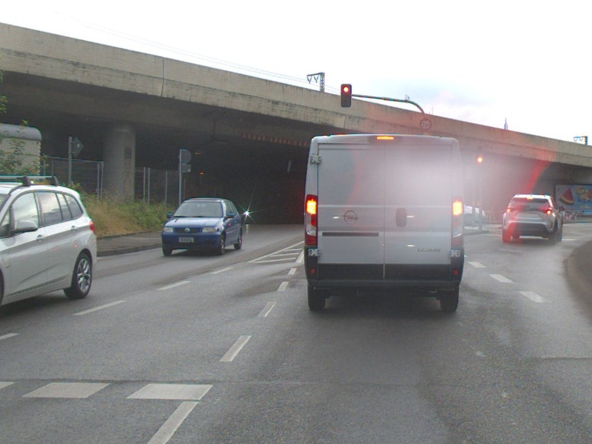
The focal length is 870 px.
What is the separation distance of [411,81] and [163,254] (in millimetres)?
21188

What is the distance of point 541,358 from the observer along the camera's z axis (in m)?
7.91

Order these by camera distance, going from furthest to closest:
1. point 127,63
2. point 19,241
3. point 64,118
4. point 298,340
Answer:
point 64,118, point 127,63, point 19,241, point 298,340

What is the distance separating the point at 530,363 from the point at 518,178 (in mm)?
70050

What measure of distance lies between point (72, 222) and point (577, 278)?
27.2 feet

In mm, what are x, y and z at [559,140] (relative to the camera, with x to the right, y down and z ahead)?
(21033, -6187, 67617)

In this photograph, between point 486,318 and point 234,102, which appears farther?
point 234,102

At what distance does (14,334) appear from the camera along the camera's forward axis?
936cm

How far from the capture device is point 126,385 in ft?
22.0

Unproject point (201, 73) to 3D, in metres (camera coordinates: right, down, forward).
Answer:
(-4.49, -6.83, 42.07)

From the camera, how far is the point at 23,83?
38.3 meters

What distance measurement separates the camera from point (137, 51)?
1557 inches

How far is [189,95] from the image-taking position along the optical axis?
41.6 meters

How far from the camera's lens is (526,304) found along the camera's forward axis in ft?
38.9

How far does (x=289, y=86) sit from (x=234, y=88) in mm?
3939

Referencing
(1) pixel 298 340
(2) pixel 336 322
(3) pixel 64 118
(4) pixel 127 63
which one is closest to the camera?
(1) pixel 298 340

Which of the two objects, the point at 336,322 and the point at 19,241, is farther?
the point at 19,241

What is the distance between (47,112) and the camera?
40769 millimetres

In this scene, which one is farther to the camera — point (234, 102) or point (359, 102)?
point (359, 102)

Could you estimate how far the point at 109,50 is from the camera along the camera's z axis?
126 ft

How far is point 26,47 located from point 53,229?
84.3 feet

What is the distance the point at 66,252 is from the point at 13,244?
1.48m

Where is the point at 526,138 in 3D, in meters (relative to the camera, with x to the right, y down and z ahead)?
(17.47, -6.07, 64.23)
